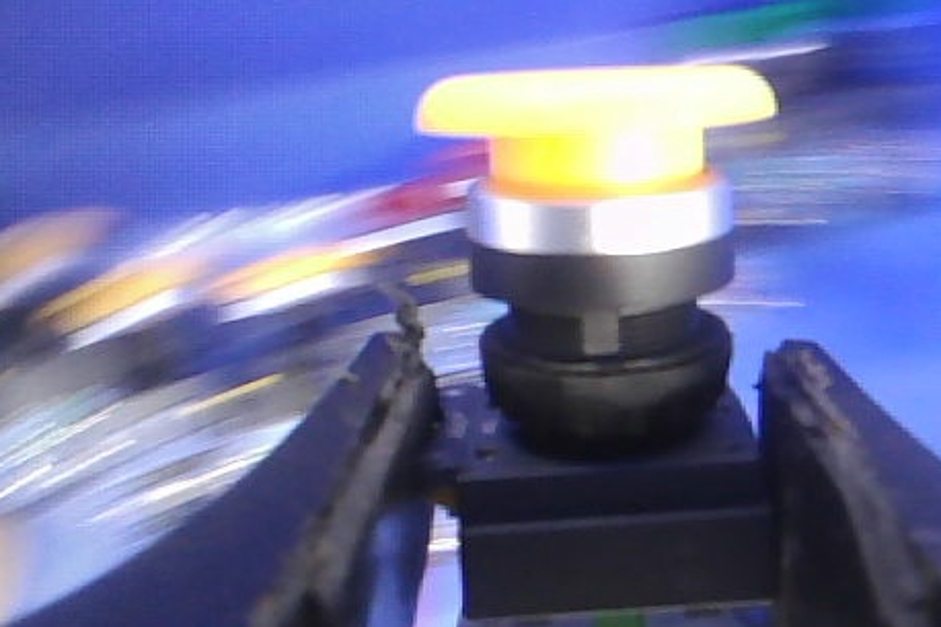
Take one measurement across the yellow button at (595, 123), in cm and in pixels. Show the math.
Actual size ≈ 1.2 cm
Edges: (594, 68), (598, 193)
Size in the image = sqrt((598 - 594)^2 + (193 - 68)^2) = 125 px
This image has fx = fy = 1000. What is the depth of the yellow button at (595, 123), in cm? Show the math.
Distance = focal length * actual size / size in the image = 1000 * 1.2 / 125 = 9.6 cm
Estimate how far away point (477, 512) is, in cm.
9.5
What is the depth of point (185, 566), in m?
0.07
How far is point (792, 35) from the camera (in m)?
0.36
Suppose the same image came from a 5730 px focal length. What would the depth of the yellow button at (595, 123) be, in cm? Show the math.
Distance = focal length * actual size / size in the image = 5730 * 1.2 / 125 = 55.0 cm
